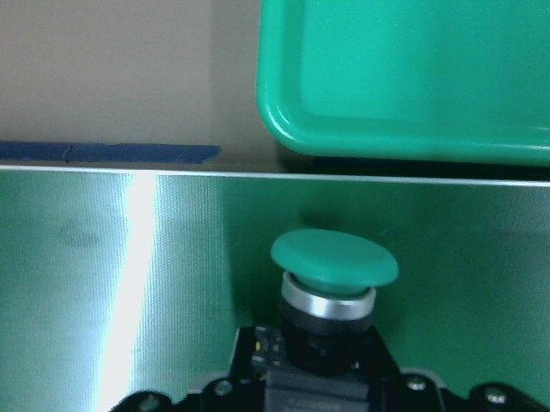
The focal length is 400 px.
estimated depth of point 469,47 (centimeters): 21
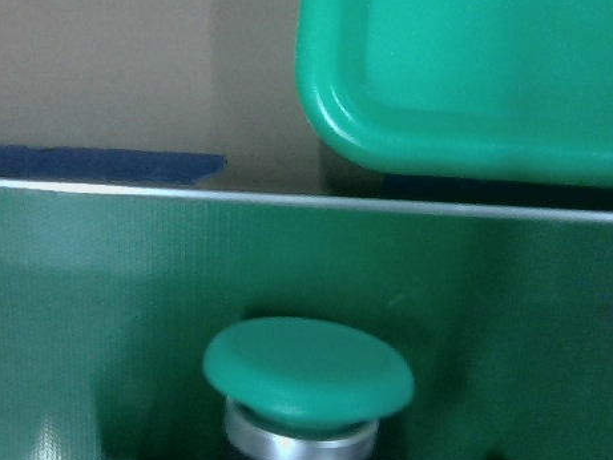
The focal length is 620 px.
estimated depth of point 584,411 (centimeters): 14
